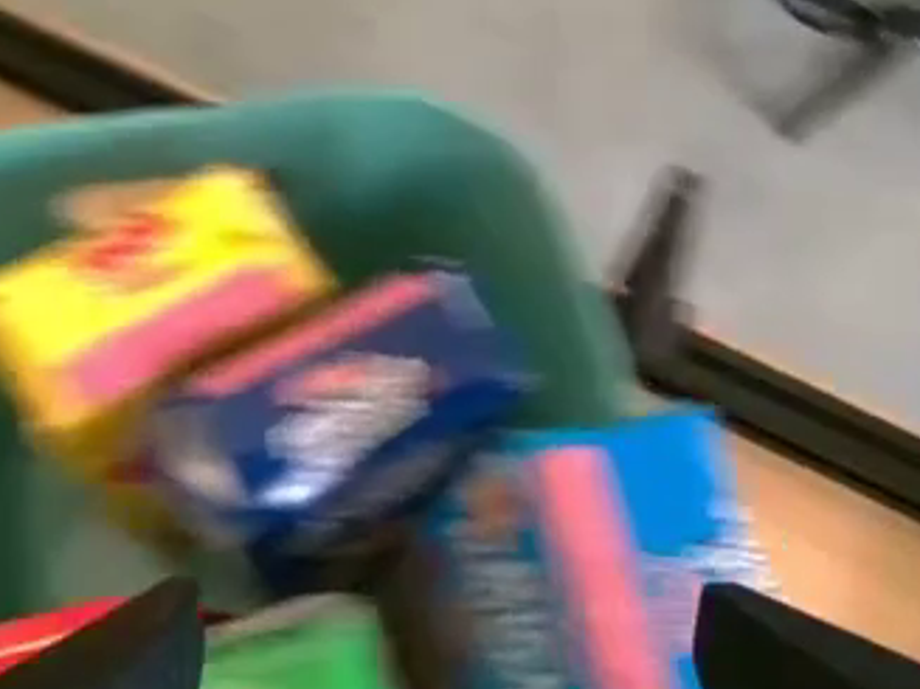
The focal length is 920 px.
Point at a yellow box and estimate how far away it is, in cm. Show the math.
Position in the image: (147, 293)
Edge pixels: (31, 425), (296, 236)
Apparent size = √((296 − 31)² + (425 − 236)²) = 325 px
Real size ≈ 7.3 cm
Distance = focal length × real size / apparent size = 920 × 7.3 / 325 = 20.7 cm
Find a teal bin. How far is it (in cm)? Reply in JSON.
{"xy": [406, 187], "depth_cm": 24.6}
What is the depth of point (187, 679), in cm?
9.9
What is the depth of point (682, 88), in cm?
140.7
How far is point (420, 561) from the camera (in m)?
0.225
